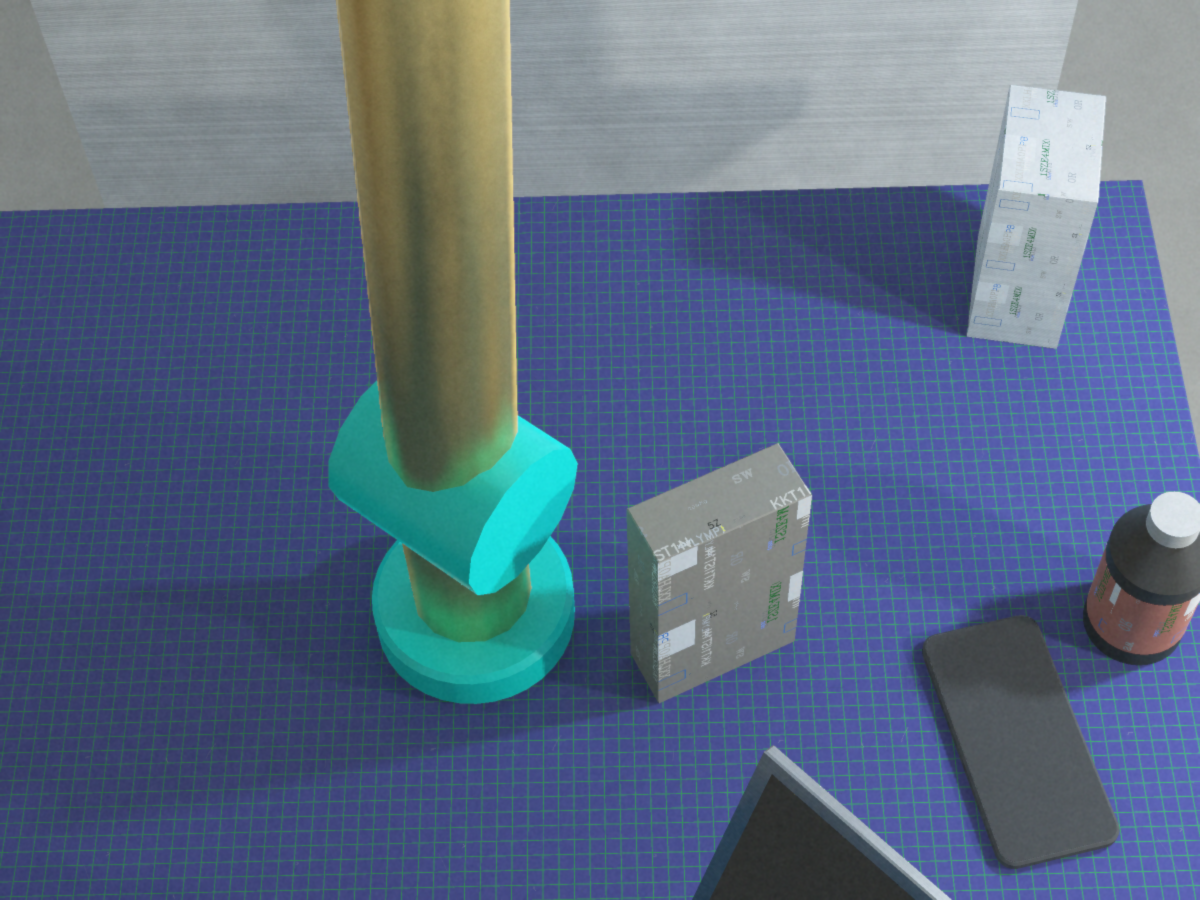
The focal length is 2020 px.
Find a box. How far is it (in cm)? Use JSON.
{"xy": [1036, 215], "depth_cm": 126.5}
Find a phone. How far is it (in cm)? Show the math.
Position in the image: (1019, 742)
Endpoints: (978, 624), (1063, 857)
Apparent size = √((1063 - 978)² + (857 - 624)²) = 248 px
Physical size ≈ 15.4 cm
Distance = focal length · physical size / apparent size = 2020 · 15.4 / 248 = 125.4 cm
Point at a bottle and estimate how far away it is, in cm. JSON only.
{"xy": [1146, 581], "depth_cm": 117.0}
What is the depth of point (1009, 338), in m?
1.375
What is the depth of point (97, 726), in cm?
124.1
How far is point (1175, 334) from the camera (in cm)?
229.7
